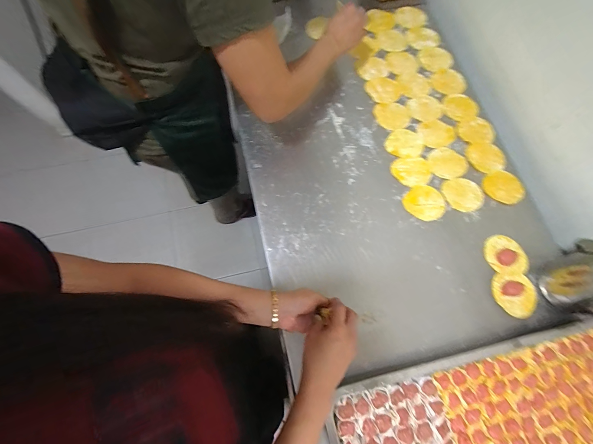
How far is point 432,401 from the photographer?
1.476 ft

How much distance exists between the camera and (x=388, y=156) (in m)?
0.62

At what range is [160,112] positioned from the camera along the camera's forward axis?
0.49 m

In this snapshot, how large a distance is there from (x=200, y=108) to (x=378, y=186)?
0.39m

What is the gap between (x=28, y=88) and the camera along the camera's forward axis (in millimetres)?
1165

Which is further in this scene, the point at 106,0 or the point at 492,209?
the point at 492,209

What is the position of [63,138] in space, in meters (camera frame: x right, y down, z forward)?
(-1.160, -0.418, 1.369)

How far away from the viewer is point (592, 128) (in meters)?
0.57

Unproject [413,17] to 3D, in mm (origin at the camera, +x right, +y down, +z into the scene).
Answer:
(309, -539, 727)

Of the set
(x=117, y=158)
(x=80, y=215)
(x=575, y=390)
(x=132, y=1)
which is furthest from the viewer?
(x=80, y=215)

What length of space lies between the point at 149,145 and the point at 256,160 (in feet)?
0.70

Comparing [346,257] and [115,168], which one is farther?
[115,168]

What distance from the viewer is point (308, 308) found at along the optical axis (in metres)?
0.43

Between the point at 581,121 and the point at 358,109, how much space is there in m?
0.47

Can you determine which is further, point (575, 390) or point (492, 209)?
point (492, 209)

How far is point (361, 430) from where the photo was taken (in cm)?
43.2

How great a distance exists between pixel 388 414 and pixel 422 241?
12.34 inches

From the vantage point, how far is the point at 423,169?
611 mm

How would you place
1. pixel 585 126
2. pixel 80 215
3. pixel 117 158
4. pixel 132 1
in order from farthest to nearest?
pixel 80 215
pixel 117 158
pixel 585 126
pixel 132 1

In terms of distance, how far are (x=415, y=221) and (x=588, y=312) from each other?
1.104 feet

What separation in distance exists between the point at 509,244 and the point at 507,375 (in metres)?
0.24

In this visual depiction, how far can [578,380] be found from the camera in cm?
46.1

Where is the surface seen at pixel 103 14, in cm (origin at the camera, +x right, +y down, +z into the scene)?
(-31.9, -34.5, 45.5)
